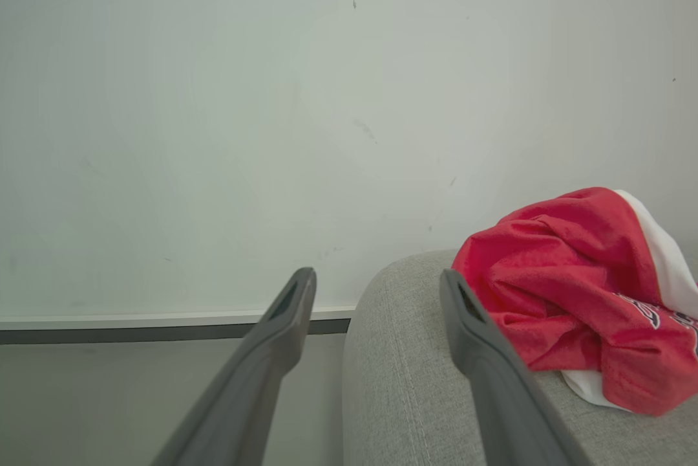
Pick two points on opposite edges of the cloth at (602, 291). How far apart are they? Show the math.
True size ≈ 13.7 cm
Opposite edges: (535, 204), (684, 399)
Size in the image = √((684 − 535)² + (399 − 204)²) = 245 px
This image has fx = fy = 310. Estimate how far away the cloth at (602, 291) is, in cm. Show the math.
Depth = focal length × true size ÷ size in the image = 310 × 13.7 ÷ 245 = 17.3 cm
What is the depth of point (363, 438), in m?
0.232
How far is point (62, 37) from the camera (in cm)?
38.1
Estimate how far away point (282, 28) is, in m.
0.415
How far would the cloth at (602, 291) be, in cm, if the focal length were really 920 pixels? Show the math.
Depth = focal length × true size ÷ size in the image = 920 × 13.7 ÷ 245 = 51.4 cm
